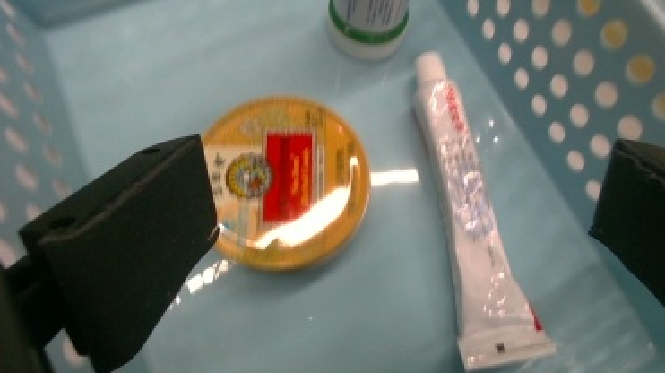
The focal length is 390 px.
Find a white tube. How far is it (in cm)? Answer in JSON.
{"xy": [468, 205], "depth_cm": 15.9}
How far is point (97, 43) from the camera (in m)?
0.186
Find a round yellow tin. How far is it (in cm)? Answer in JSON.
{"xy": [285, 182], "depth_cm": 14.9}
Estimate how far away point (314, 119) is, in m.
0.158
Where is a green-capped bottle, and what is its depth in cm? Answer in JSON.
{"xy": [371, 13], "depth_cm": 16.7}
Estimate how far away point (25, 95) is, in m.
0.151
